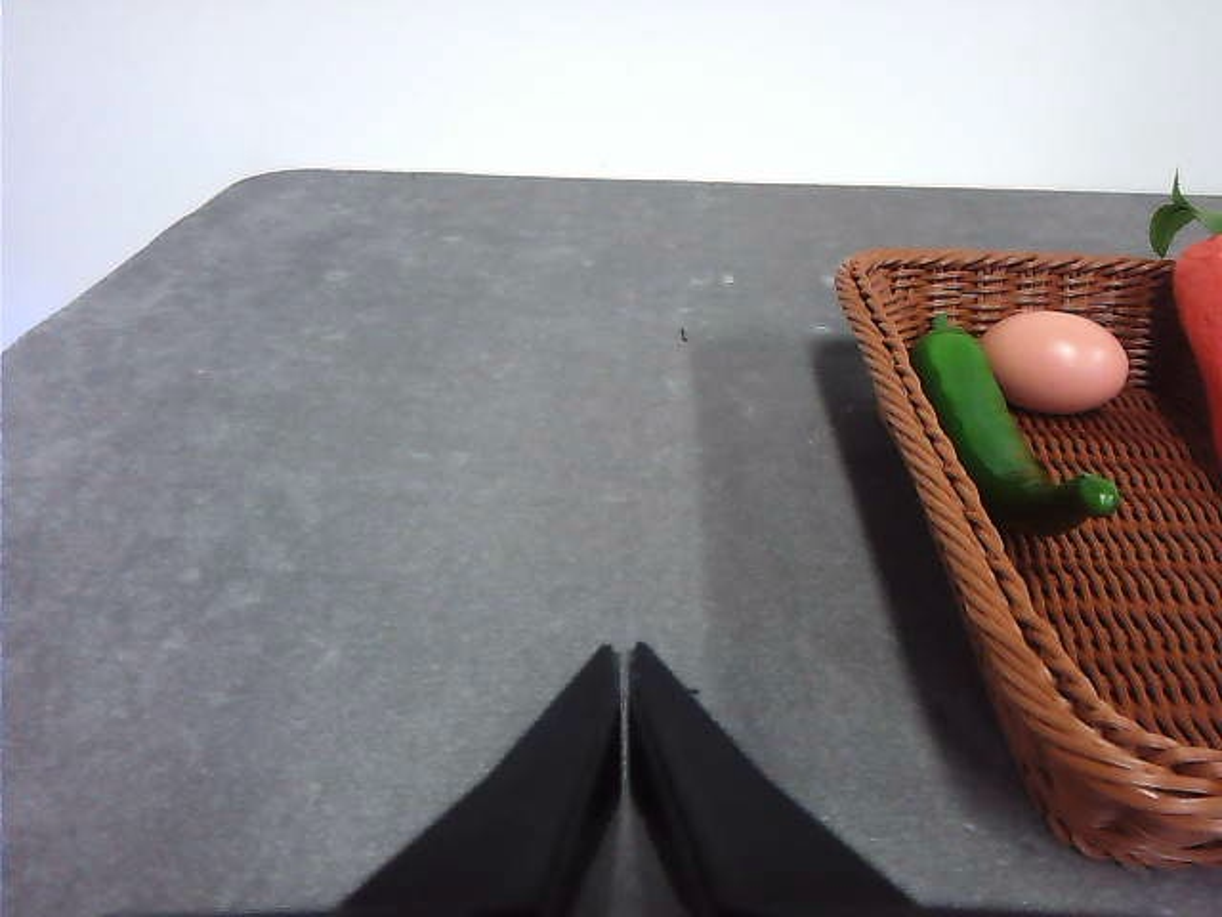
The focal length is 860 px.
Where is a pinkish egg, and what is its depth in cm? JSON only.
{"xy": [1054, 362], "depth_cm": 37.3}
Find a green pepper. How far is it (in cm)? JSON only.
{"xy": [993, 426], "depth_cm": 32.5}
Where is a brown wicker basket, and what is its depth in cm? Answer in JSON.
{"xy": [993, 633], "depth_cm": 20.4}
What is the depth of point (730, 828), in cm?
7.6
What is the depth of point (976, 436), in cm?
32.3
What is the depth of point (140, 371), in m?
0.441
